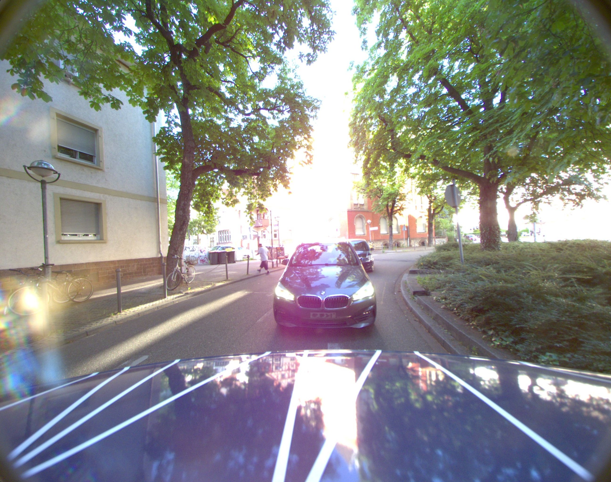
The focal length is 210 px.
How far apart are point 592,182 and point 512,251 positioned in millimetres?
8503

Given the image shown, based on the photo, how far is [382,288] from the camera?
725 centimetres

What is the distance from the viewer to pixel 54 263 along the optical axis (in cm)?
747

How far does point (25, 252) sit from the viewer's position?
6844mm

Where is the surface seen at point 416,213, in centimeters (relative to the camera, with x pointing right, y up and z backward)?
(1607, 438, -3147)

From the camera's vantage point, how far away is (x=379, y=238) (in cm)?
2950

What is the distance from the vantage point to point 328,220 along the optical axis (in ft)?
93.5

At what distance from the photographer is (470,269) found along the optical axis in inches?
205

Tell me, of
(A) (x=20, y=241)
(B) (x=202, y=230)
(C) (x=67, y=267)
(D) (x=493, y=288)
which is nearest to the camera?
(D) (x=493, y=288)

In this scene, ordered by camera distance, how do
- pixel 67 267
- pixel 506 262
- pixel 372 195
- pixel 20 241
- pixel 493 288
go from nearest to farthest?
pixel 493 288 → pixel 506 262 → pixel 20 241 → pixel 67 267 → pixel 372 195

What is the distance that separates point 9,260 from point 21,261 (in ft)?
0.80

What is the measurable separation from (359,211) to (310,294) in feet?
83.9

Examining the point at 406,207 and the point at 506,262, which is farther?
the point at 406,207

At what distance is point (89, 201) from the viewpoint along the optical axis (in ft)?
27.7

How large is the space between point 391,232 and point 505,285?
23768 mm

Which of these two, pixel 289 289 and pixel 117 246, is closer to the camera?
pixel 289 289

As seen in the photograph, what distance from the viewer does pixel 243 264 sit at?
57.9ft

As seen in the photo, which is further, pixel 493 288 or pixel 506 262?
pixel 506 262

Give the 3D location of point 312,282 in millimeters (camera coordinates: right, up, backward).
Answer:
(110, -698, -3813)

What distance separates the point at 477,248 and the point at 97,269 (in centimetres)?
1836

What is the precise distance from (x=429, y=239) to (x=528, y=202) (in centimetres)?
1377

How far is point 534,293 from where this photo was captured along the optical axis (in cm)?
267

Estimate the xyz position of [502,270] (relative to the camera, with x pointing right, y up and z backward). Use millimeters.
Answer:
(3744, -515, -4108)
